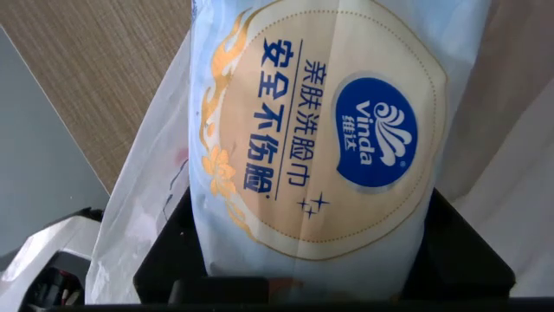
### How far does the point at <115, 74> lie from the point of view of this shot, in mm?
~202 mm

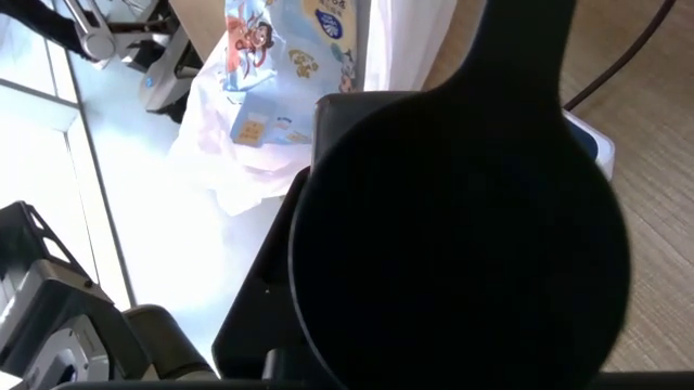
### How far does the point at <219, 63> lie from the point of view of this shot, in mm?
~315 mm

